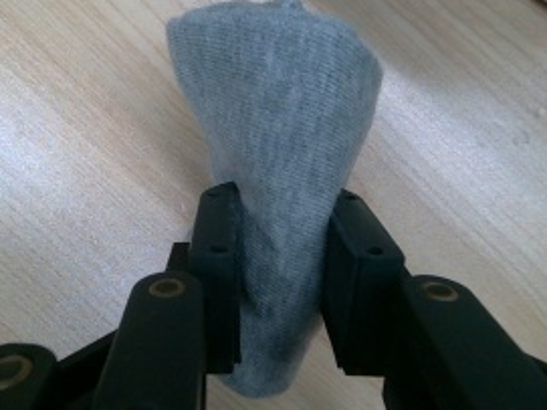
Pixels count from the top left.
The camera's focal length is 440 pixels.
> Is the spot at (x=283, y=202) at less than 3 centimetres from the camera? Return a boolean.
false
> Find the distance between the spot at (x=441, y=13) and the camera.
roughly 13.8 centimetres
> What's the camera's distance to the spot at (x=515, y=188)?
roughly 14.4 centimetres
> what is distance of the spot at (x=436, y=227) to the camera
roughly 14.2 centimetres
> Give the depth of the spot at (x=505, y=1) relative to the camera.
roughly 14.0 centimetres
